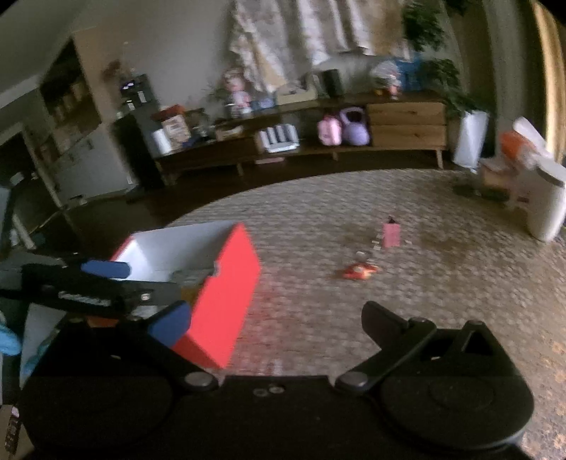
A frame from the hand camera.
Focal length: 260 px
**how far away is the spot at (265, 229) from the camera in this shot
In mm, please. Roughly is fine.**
584 mm.

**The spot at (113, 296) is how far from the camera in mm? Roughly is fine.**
146 mm.

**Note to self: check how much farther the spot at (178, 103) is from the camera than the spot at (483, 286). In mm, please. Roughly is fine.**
1911 mm.

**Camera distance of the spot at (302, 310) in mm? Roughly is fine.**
388 mm.

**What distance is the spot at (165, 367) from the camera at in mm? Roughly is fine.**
60 mm.

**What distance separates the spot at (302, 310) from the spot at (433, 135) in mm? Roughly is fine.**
1553 mm.

